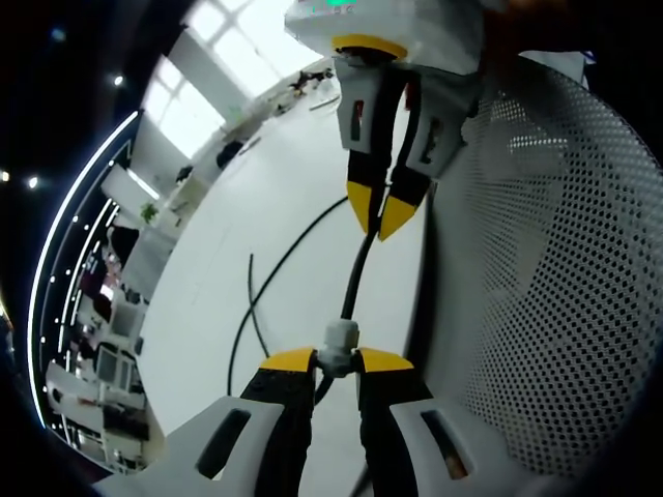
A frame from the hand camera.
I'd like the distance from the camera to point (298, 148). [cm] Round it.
Approx. 68 cm.
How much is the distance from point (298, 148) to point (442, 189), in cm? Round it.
Approx. 55 cm.
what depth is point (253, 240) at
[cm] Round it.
Approx. 51 cm.
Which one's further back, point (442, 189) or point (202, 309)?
Point (202, 309).
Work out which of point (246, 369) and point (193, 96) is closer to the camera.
Point (246, 369).
